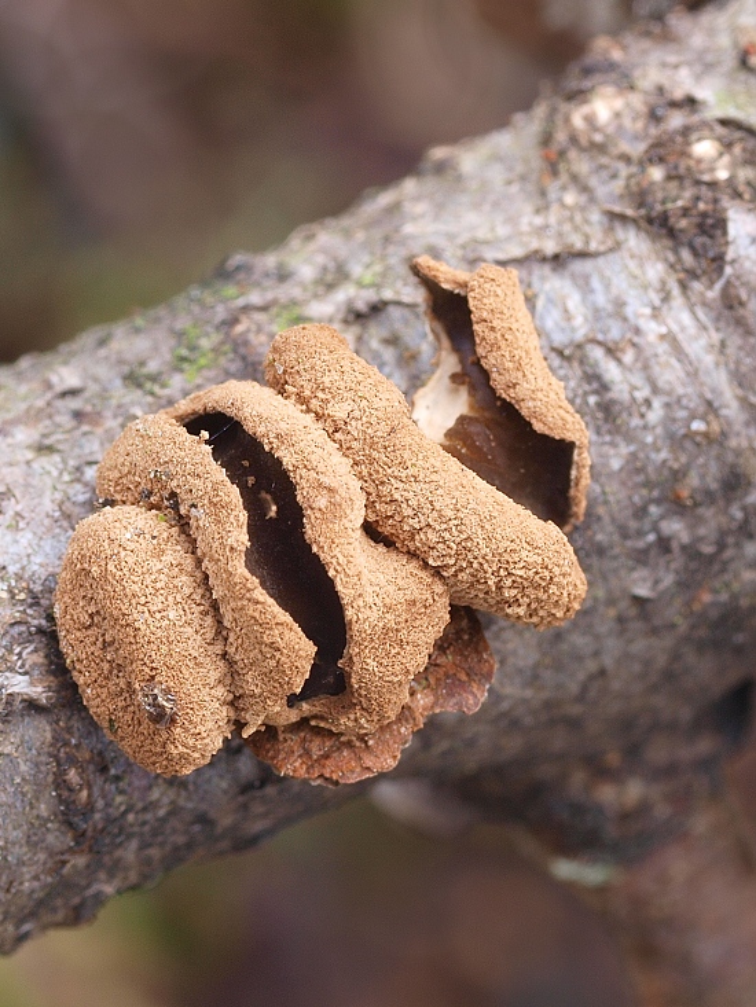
**Give me the width of the fungus cap at column 248, row 574, please.**
around 1.4 centimeters

**Estimate the camera's range to the fungus cap at column 248, row 574.**
around 5.5 centimeters

